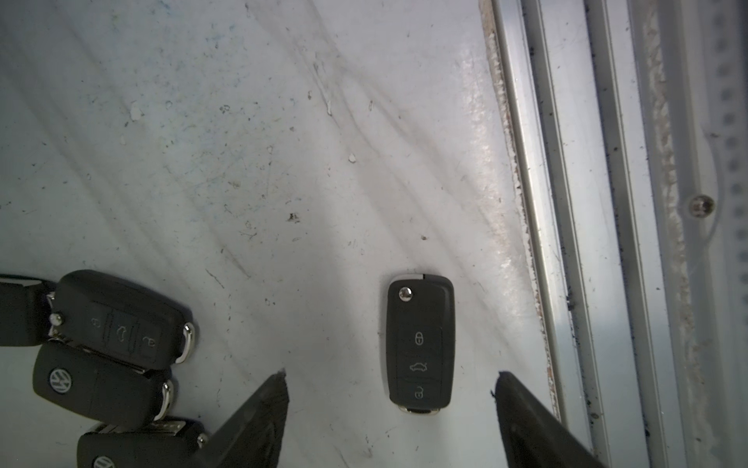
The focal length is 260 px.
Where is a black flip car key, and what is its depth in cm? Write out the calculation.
Pixel: (419, 295)
Endpoints: (420, 274), (420, 413)
Apparent size = 413 − 274 = 139 px
True size ≈ 6.7 cm
Depth = focal length × true size / apparent size = 260 × 6.7 / 139 = 12.5 cm
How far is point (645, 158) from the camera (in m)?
0.128
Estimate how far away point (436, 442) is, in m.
0.147
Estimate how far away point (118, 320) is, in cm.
12.7
